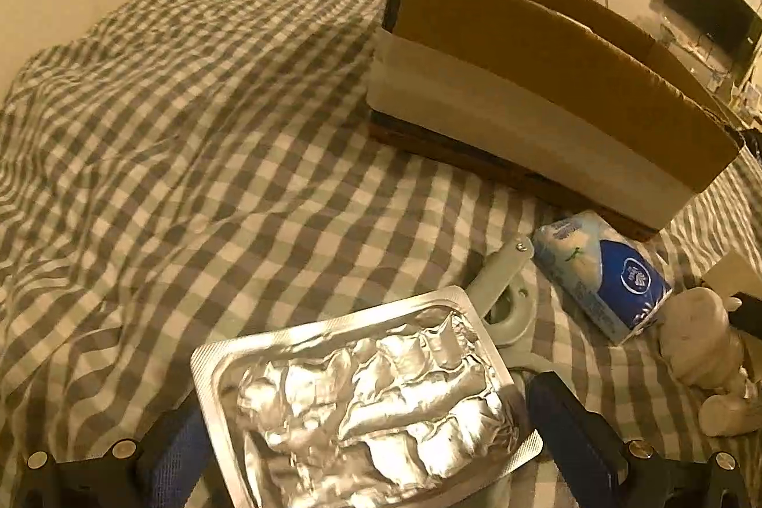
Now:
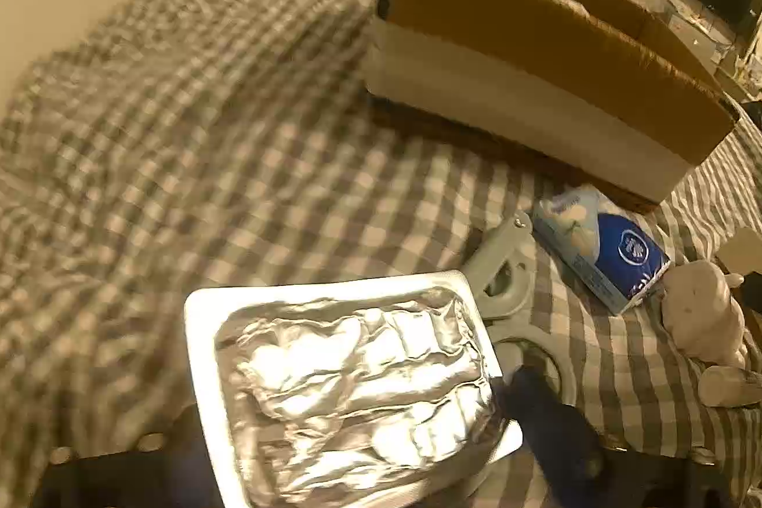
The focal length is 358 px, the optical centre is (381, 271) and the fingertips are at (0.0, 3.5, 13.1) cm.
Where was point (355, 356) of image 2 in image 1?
[351, 385]
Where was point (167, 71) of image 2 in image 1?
[164, 73]
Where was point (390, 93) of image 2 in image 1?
[392, 109]
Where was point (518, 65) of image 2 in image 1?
[523, 85]
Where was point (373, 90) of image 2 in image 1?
[374, 105]
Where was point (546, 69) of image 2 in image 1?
[553, 90]
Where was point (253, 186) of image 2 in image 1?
[245, 198]
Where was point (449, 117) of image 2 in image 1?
[451, 136]
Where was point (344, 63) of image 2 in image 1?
[345, 77]
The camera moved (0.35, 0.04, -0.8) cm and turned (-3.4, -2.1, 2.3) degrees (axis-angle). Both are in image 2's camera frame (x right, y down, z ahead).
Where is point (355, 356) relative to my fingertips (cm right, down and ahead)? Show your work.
Same point in image 1: (351, 385)
Lens distortion: too large to triangulate
Depth ≈ 9.8 cm
Right of the camera = (x − centre x) × depth / focal length = (355 − 381) × 9.8 / 358 = -0.7 cm
Down from the camera = (y − centre y) × depth / focal length = (356 − 271) × 9.8 / 358 = 2.3 cm
From the fingertips = (right, down, depth) − fingertips = (-0.7, 2.3, 9.8) − (0.0, 3.5, 13.1) = (-0.7, -1.2, -3.3) cm
Between the fingers? no
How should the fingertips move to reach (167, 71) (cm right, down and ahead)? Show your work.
Same point in image 1: (164, 73)
Lens distortion: too large to triangulate
Depth ≈ 20.6 cm
Right of the camera ≈ -16.4 cm
Down from the camera ≈ -15.4 cm
From the fingertips = (right, down, depth) − fingertips = (-16.4, -15.4, 20.6) − (0.0, 3.5, 13.1) = (-16.4, -18.9, 7.5) cm
Between the fingers? no
